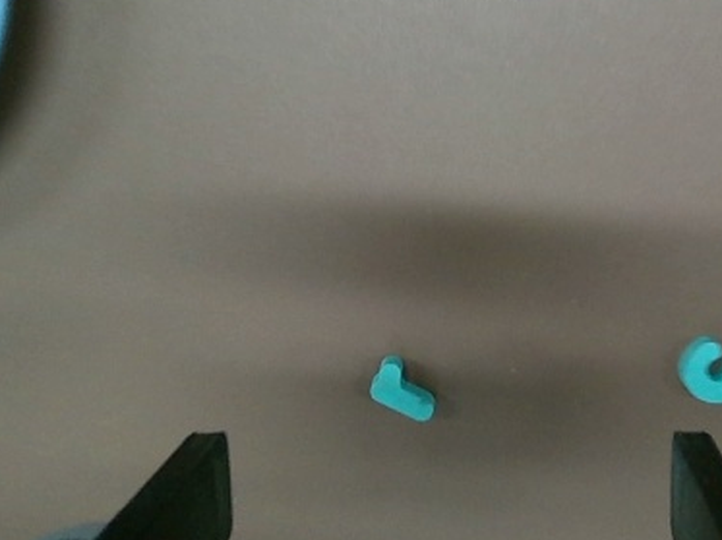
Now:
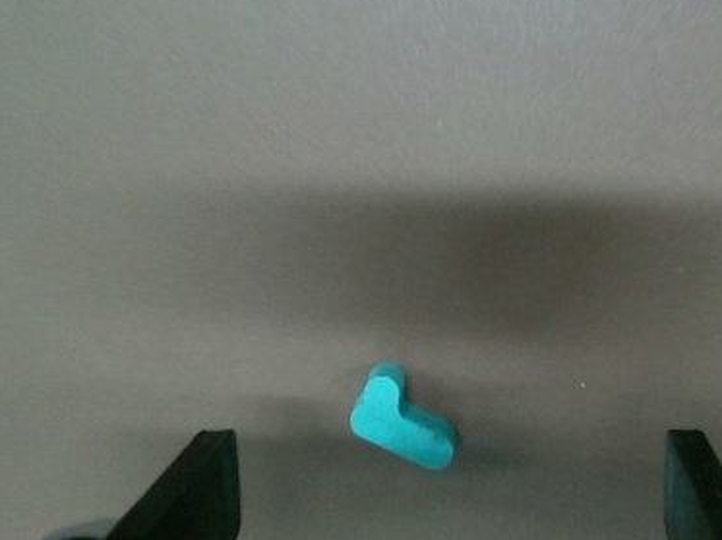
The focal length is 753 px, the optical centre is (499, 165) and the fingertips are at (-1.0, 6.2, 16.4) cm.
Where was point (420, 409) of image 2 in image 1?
[413, 384]
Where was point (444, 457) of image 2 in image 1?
[427, 413]
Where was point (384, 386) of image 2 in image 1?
[391, 369]
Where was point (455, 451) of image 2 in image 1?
[435, 409]
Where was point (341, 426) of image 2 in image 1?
[355, 380]
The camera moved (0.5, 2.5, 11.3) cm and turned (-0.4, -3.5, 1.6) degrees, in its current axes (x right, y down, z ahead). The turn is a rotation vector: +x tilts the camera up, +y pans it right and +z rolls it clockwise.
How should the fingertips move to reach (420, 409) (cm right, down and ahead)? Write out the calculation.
In image 1: (413, 384)
Lens distortion: small
Corrected for the turn = (413, 384) rotated by (0.4, 3.5, -1.6) degrees = (465, 379)
Disparity in x = 465 − 420 = 45 px
Pixels from centre = 465 − 499 = -34 px
Depth = (focal length × move right − pixels from centre × move ahead) ÷ disparity = (753 × 0.5 − (-34) × 11.3) ÷ 45 = (376.5 − (-384.2)) ÷ 45 = 760.7 ÷ 45 = 16.9 cm
Right of the camera = (x − centre x) × depth ÷ focal length = (420 − 499) × 16.9 ÷ 753 = -1.8 cm
Down from the camera = (y − centre y) × depth ÷ focal length = (409 − 165) × 16.9 ÷ 753 = 5.5 cm
From the fingertips = (right, down, depth) − fingertips = (-1.8, 5.5, 16.9) − (-1.0, 6.2, 16.4) = (-0.8, -0.7, 0.5) cm
Between the fingers? maybe
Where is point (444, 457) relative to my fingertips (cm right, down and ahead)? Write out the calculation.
In image 1: (427, 413)
Lens distortion: small
Corrected for the turn = (427, 413) rotated by (0.4, 3.5, -1.6) degrees = (480, 408)
Disparity in y = 408 − 457 = -49 px
Pixels from centre = 408 − 165 = 243 px
Depth = (focal length × move down − pixels from centre × move ahead) ÷ disparity = (753 × 2.5 − 243 × 11.3) ÷ (-49) = (1882.5 − 2745.9) ÷ (-49) = -863.4 ÷ (-49) = 17.6 cm
Right of the camera = (x − centre x) × depth ÷ focal length = (444 − 499) × 17.6 ÷ 753 = -1.3 cm
Down from the camera = (y − centre y) × depth ÷ focal length = (457 − 165) × 17.6 ÷ 753 = 6.8 cm
From the fingertips = (right, down, depth) − fingertips = (-1.3, 6.8, 17.6) − (-1.0, 6.2, 16.4) = (-0.3, 0.6, 1.2) cm
Between the fingers? maybe
